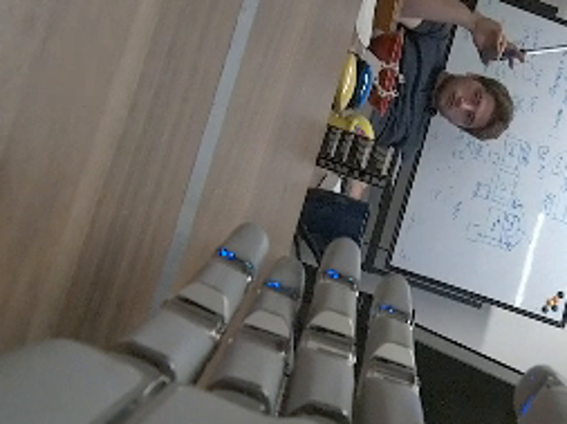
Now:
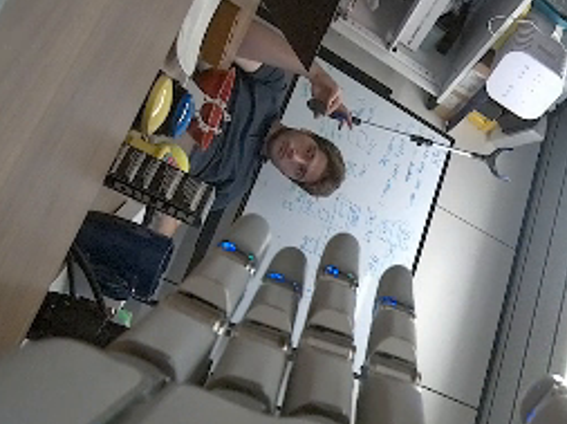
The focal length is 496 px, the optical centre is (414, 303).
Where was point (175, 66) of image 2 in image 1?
[356, 41]
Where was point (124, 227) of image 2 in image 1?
[330, 198]
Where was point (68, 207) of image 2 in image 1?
[295, 189]
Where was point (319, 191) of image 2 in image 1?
[488, 135]
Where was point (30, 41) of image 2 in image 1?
[266, 54]
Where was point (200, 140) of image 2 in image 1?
[379, 106]
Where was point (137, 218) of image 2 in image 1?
[337, 188]
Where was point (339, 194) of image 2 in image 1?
[508, 133]
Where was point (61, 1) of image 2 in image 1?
[283, 12]
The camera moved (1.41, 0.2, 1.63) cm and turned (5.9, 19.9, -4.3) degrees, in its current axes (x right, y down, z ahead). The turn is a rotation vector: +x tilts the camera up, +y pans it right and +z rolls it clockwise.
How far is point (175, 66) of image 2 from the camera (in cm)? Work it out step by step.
In image 1: (356, 41)
Lens distortion: small, but non-square pixels can throw off triangulation
Depth by eye: about 69.8 cm
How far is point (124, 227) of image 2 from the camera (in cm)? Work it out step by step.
In image 1: (330, 198)
Lens distortion: small, but non-square pixels can throw off triangulation
Depth by eye: about 60.7 cm
